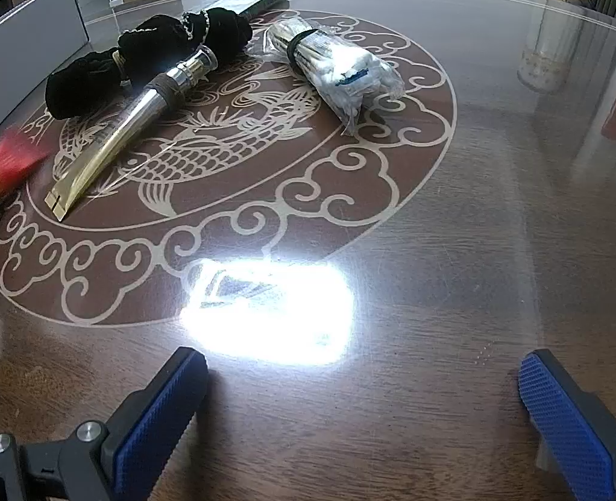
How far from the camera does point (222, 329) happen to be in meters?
0.121

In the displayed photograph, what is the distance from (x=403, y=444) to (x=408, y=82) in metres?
0.189

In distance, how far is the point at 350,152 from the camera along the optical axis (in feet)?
0.543

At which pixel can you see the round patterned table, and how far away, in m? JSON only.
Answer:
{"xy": [475, 223], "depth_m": 0.134}

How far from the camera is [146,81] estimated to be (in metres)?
0.204

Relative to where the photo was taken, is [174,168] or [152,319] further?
[174,168]

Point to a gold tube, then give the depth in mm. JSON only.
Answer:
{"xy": [132, 132], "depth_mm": 187}

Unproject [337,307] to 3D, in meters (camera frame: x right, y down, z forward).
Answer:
(0.009, 0.019, 0.121)

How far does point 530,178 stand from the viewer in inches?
5.69

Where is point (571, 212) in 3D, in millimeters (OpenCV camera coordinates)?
(112, -16, 131)

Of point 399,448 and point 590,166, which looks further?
point 590,166

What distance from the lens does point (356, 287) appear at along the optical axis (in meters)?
0.125

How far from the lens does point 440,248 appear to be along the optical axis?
5.09 inches

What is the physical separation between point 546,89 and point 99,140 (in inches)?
10.86

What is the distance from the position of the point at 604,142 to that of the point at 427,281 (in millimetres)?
150

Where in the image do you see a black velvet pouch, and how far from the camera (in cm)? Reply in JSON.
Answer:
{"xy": [138, 63], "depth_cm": 19.6}

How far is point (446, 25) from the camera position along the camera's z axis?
25.5 cm

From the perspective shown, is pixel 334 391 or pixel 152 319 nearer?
pixel 334 391

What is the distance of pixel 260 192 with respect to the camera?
0.156 meters

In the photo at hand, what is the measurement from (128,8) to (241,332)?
58.0 centimetres
